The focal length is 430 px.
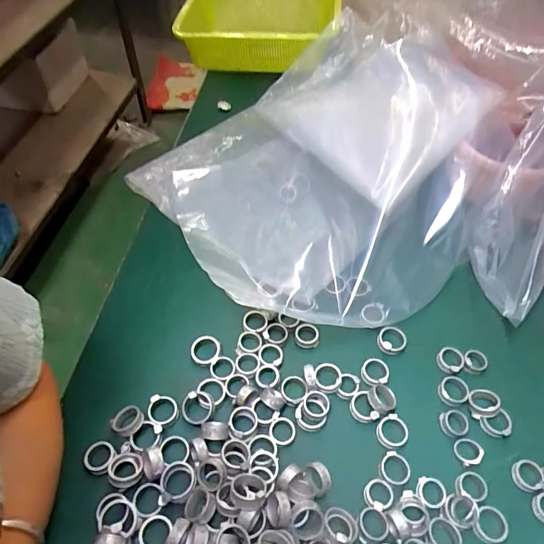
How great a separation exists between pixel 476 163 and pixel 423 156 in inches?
2.25

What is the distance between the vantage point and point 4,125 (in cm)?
161.8

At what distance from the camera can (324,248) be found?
48.6 cm

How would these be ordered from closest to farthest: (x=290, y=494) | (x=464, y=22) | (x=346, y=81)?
(x=290, y=494), (x=464, y=22), (x=346, y=81)

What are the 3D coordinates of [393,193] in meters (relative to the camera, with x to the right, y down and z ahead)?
(0.138, -0.089, 0.492)

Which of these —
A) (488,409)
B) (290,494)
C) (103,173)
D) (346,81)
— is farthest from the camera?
(103,173)

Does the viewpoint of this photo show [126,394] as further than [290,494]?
Yes

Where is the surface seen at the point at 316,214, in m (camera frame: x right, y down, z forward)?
(0.054, -0.070, 0.528)

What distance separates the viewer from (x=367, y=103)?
569 millimetres

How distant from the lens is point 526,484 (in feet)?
1.191

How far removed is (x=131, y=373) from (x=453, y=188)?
391mm

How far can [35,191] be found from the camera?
1396 mm

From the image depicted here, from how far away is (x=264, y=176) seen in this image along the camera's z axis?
22.89 inches

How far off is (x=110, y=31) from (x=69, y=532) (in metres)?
2.046

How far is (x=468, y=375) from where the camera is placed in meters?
0.422

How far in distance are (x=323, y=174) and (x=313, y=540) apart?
404 mm

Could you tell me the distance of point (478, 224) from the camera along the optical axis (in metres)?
0.455

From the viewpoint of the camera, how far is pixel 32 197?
140.1cm

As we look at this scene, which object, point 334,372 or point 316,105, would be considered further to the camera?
point 316,105

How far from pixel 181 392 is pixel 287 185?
286 millimetres

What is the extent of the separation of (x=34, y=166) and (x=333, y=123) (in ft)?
3.996

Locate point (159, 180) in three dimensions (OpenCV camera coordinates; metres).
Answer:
(-0.152, -0.122, 0.581)

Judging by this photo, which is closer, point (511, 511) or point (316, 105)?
point (511, 511)
